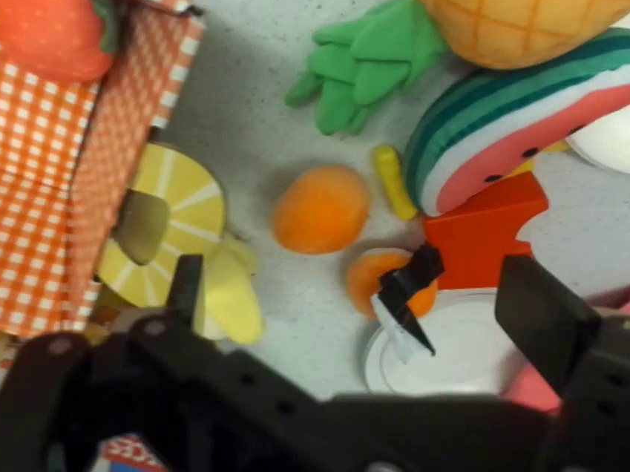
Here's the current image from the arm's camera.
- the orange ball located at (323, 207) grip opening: 53 mm
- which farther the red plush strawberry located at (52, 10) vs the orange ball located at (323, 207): The orange ball
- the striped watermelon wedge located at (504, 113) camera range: 255 mm
